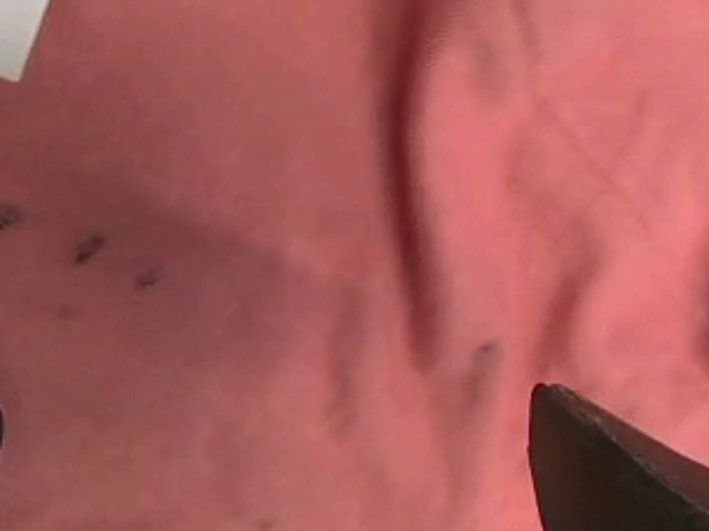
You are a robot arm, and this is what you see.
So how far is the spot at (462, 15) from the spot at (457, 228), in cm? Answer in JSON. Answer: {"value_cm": 4.4}
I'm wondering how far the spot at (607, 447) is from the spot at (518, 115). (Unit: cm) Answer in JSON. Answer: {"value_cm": 9.4}
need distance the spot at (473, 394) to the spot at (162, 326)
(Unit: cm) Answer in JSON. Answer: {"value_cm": 7.8}
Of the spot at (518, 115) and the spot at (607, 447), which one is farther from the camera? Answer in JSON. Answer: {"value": "spot at (518, 115)"}
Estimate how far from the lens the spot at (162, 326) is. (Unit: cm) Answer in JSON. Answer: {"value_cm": 16.9}
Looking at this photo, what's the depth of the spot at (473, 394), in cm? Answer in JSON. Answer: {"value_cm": 21.1}
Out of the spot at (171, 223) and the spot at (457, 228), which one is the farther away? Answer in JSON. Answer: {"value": "spot at (457, 228)"}
